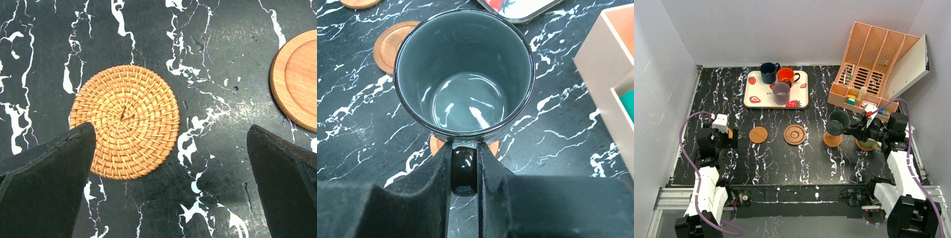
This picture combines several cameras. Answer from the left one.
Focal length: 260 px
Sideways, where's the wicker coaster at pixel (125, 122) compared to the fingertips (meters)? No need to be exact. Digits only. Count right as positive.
-0.04
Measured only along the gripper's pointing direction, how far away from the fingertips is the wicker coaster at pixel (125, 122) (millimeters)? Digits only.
41
